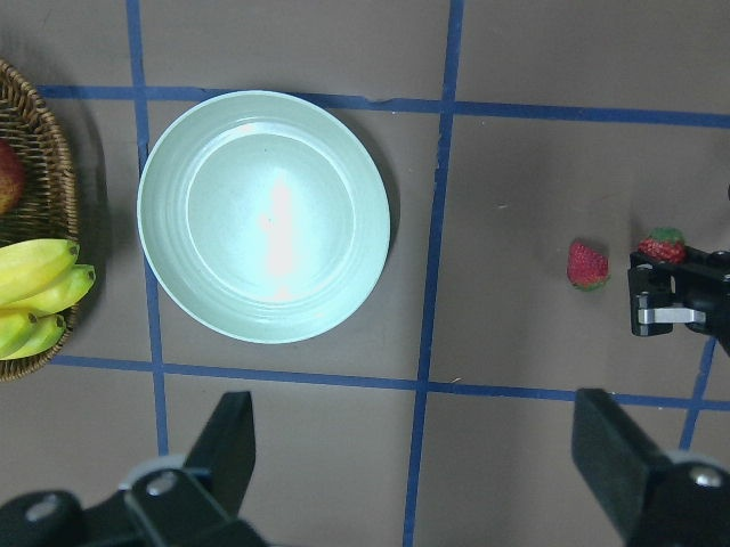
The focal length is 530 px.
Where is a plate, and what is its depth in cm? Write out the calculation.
Pixel: (265, 217)
Opposite edges: (263, 91), (263, 342)
Size in pixels = 342 − 91 = 251 px
Physical size ≈ 19.5 cm
Distance from the camera = focal length × physical size / size in pixels = 530 × 19.5 / 251 = 41.2 cm
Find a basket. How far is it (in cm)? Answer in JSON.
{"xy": [47, 211], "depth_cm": 43.4}
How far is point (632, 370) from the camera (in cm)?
45.9
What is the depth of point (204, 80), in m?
0.41
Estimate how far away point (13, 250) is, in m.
0.36
